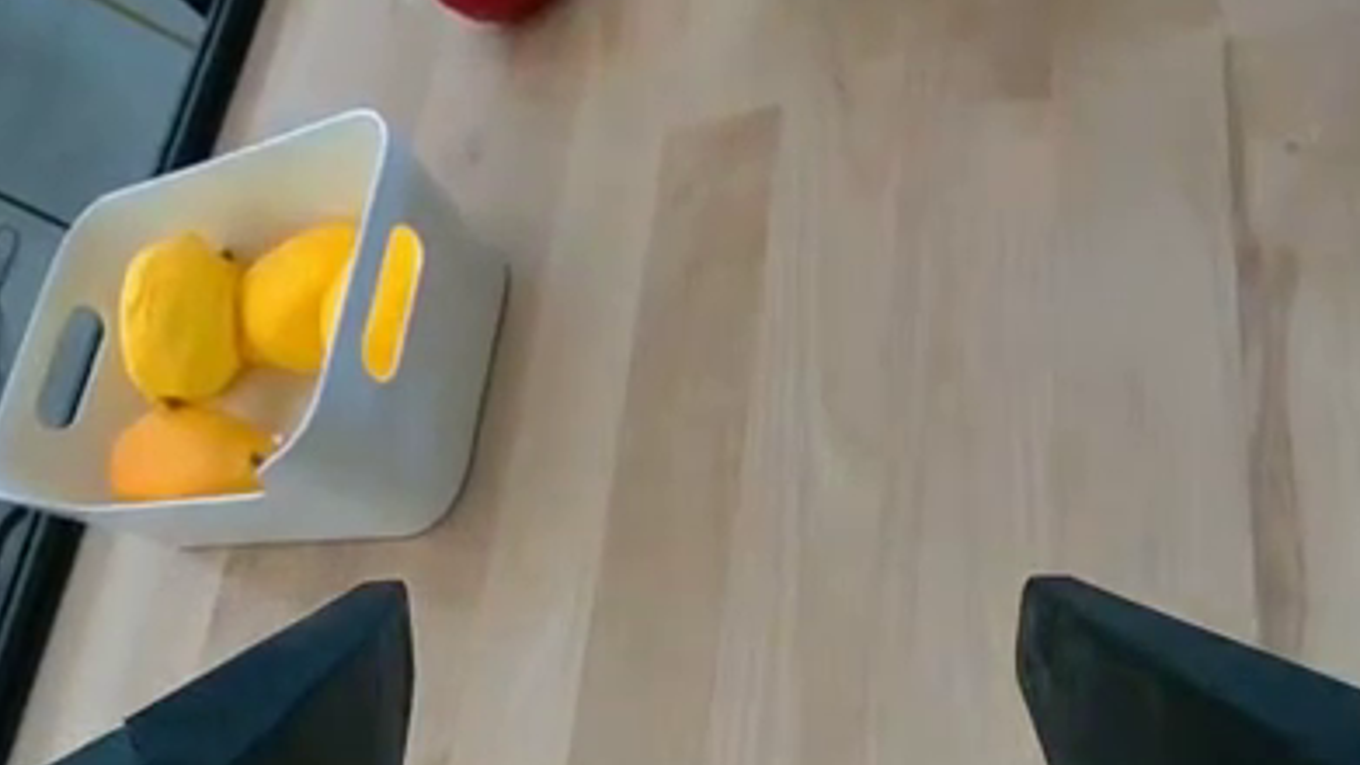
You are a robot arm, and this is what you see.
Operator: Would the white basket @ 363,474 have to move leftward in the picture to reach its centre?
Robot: no
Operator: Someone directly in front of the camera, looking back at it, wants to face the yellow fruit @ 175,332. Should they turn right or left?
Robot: right
